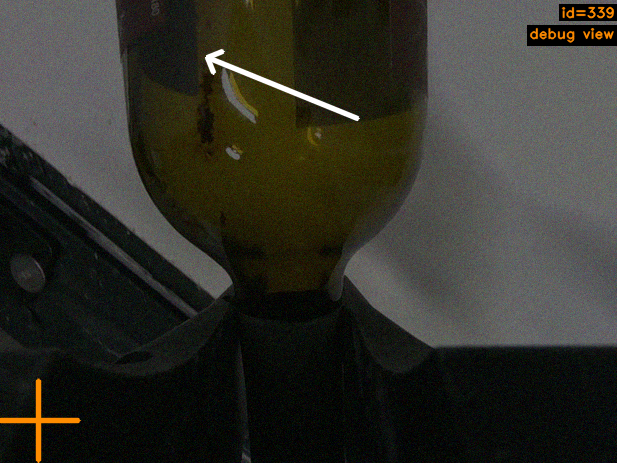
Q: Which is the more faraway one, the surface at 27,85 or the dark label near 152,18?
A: The surface at 27,85
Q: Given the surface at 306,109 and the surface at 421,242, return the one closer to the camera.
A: The surface at 306,109
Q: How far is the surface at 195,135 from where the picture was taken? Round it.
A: 8cm
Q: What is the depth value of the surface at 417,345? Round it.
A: 8cm
